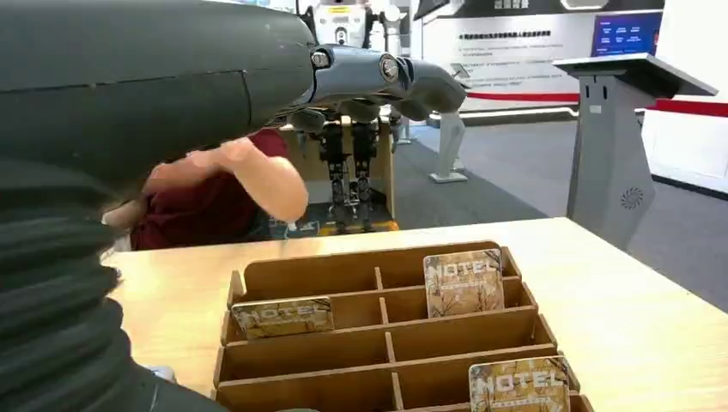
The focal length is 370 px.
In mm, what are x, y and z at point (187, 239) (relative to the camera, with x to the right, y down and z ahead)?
(-404, 71, 810)

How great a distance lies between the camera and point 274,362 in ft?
0.70

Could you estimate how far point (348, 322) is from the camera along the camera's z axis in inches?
9.27

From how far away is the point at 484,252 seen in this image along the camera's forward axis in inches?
9.52

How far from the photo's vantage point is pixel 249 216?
0.83 metres

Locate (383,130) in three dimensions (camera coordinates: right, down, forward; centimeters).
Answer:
(7.4, -43.0, 205.7)

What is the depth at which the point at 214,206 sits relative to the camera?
0.80 m

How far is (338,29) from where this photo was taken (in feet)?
5.29

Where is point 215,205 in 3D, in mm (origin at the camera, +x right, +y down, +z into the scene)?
(-337, -5, 798)

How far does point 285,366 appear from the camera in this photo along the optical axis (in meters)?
0.21

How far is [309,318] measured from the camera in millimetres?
205

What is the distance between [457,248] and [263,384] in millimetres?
153

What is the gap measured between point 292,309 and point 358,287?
0.230 ft

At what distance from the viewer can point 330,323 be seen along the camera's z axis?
21.1cm

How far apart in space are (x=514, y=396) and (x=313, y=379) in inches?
4.06
